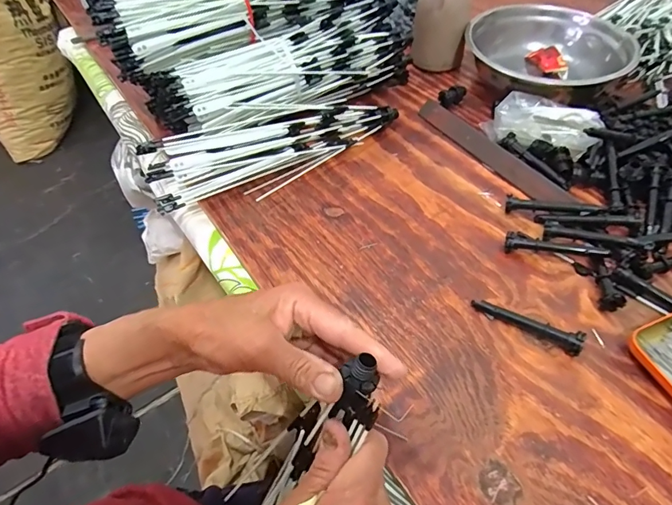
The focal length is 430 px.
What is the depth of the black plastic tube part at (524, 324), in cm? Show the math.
Edge pixels: (470, 303), (585, 340)
Physical span: about 10.5 cm
Span in pixels = sqrt((585 - 470)^2 + (340 - 303)^2) = 121 px
Distance from the camera = focal length * physical span / span in pixels = 430 * 10.5 / 121 = 37.3 cm
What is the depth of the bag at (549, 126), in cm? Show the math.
Edge pixels: (494, 114), (600, 140)
Physical span: about 13.3 cm
Span in pixels = sqrt((600 - 494)^2 + (140 - 114)^2) = 109 px
Distance from the camera = focal length * physical span / span in pixels = 430 * 13.3 / 109 = 52.5 cm
